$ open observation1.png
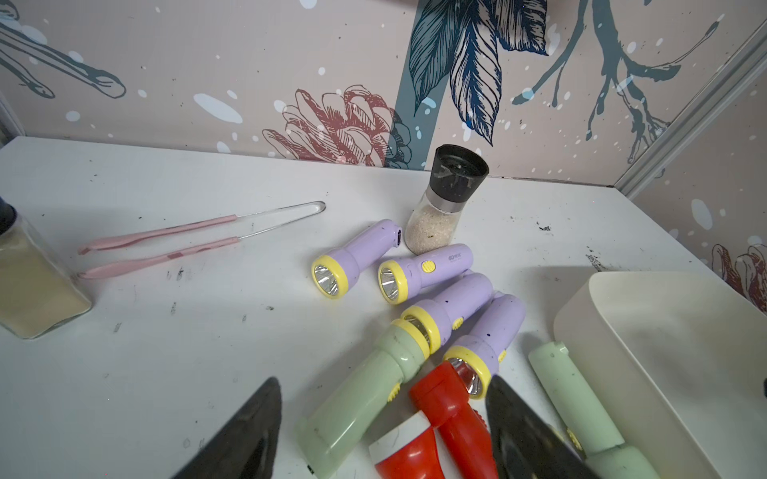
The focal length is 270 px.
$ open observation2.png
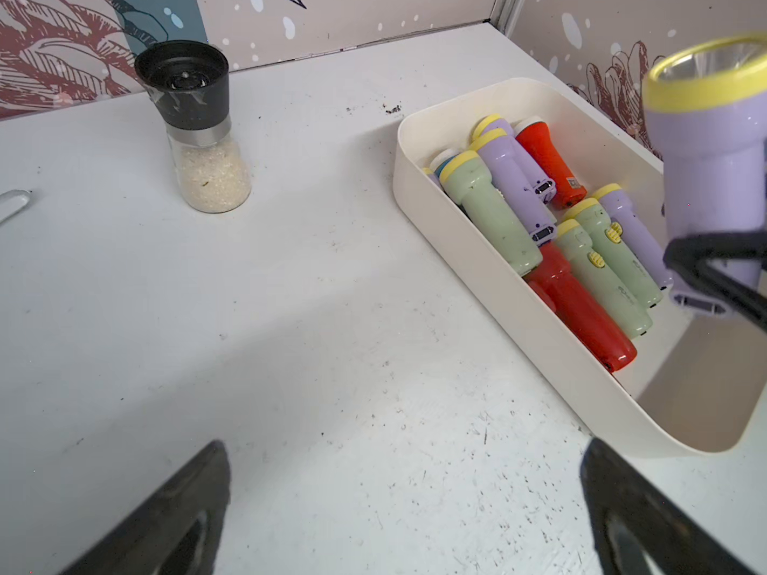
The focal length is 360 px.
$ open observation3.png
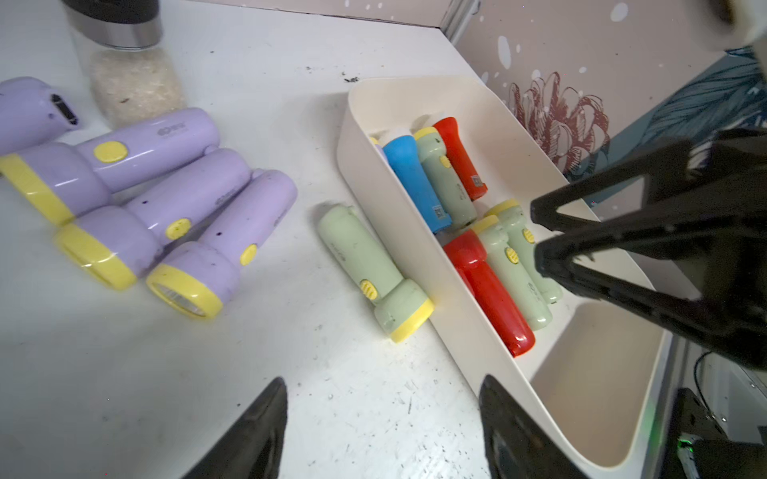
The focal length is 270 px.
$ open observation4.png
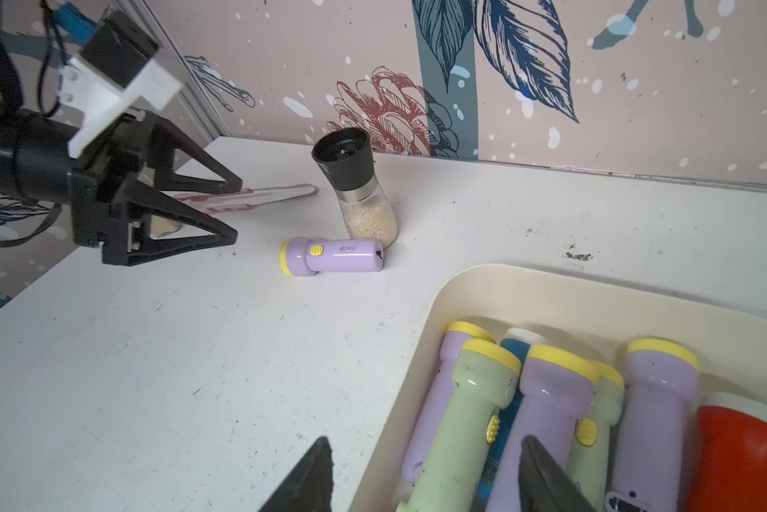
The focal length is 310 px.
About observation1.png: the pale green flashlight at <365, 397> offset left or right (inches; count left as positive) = 0.5
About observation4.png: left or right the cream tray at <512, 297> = right
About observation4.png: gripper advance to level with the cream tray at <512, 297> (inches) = 7.1
